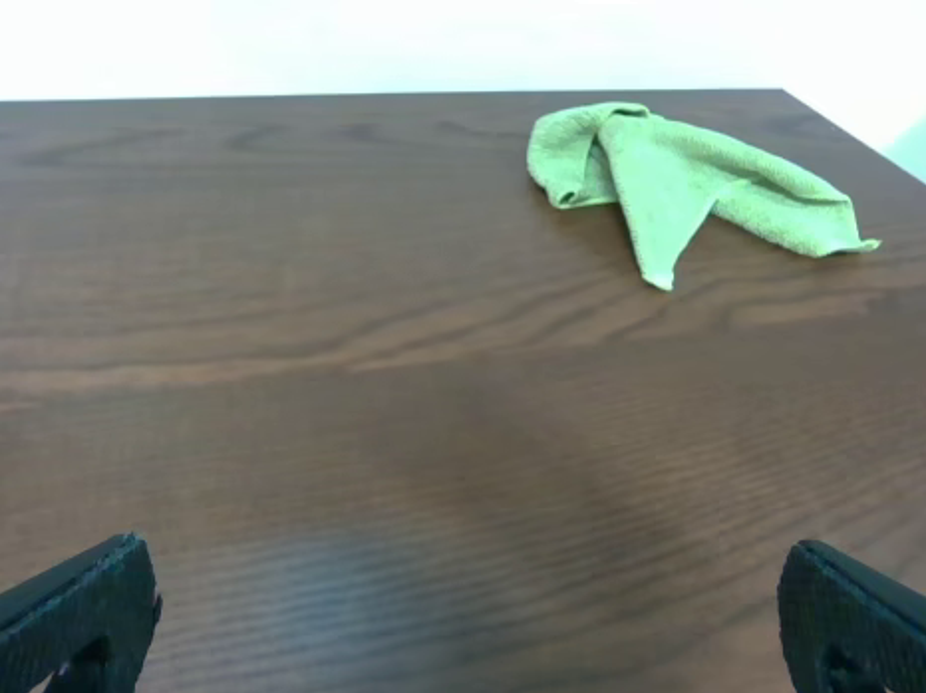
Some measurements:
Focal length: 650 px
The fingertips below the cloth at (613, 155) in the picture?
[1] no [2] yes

[2] yes

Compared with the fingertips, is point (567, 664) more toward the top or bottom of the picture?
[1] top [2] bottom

[2] bottom

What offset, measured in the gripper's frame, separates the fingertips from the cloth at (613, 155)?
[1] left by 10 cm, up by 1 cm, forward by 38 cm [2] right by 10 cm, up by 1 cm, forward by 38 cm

[2] right by 10 cm, up by 1 cm, forward by 38 cm

